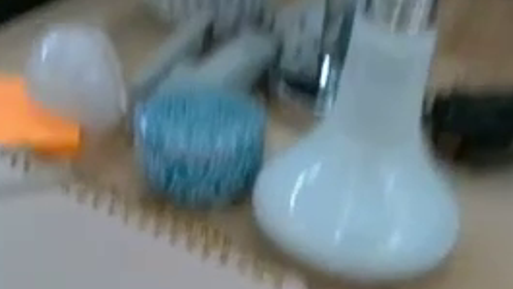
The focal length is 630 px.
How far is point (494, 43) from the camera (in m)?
0.51
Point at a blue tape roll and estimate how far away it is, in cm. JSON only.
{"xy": [198, 140], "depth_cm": 27.7}
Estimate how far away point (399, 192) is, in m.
0.25
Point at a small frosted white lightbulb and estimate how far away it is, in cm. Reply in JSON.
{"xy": [74, 66], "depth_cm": 30.8}
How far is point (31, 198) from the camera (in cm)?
27.2
